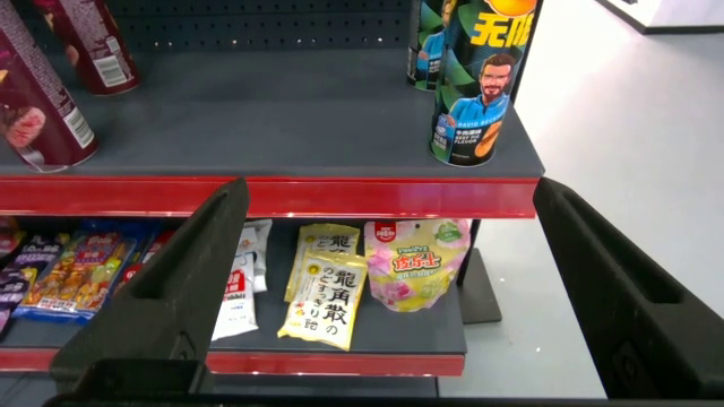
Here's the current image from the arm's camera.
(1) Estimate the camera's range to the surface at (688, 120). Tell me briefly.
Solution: It's 210.5 cm away.
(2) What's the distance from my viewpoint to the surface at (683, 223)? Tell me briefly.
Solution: Maybe 163.5 cm.
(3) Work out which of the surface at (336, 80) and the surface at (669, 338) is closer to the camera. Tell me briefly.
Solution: The surface at (669, 338), it seems.
